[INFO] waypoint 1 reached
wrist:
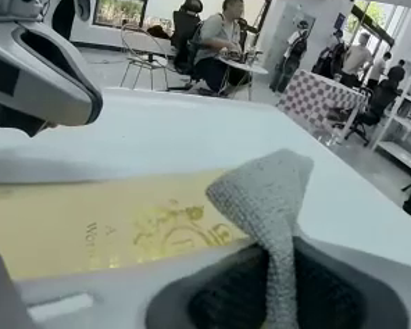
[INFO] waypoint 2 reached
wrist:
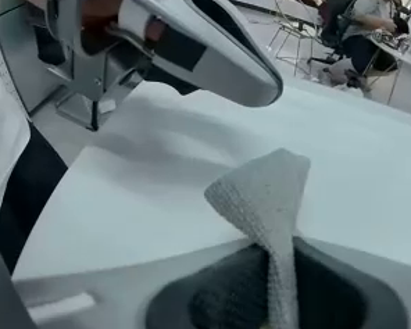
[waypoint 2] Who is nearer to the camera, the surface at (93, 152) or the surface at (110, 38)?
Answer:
The surface at (110, 38).
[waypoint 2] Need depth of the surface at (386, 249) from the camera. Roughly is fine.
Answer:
6 in.
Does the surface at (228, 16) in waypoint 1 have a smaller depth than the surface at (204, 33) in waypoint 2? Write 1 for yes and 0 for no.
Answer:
0
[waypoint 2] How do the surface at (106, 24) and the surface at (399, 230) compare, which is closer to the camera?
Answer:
The surface at (106, 24).
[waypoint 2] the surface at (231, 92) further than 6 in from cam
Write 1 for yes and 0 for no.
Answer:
0
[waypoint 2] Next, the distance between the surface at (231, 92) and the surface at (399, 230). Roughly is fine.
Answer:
9 in.
